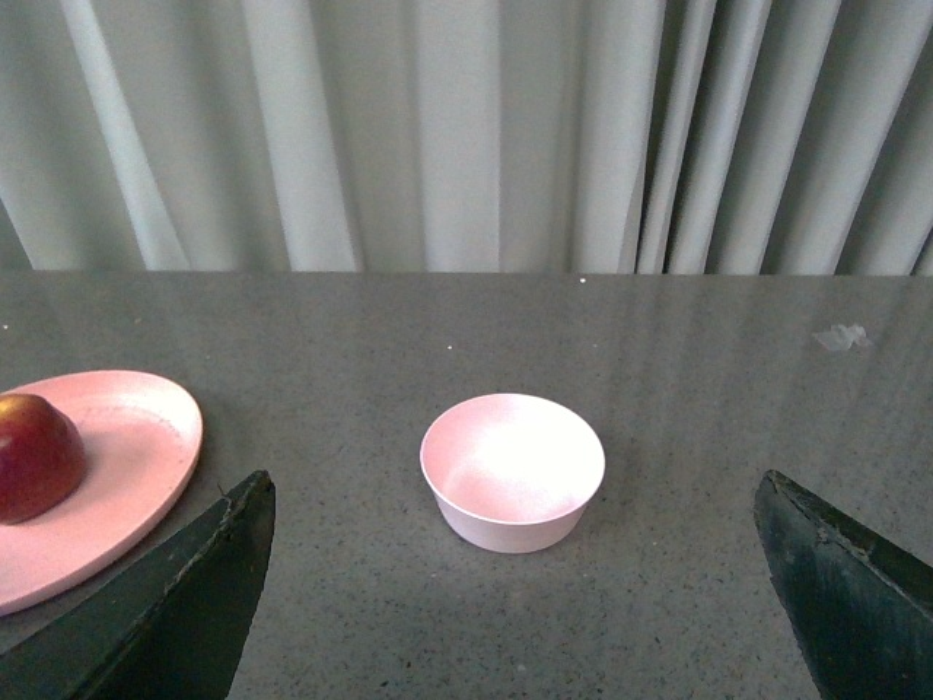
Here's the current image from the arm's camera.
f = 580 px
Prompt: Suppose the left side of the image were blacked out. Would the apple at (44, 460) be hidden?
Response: yes

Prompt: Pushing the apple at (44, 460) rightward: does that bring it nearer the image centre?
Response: yes

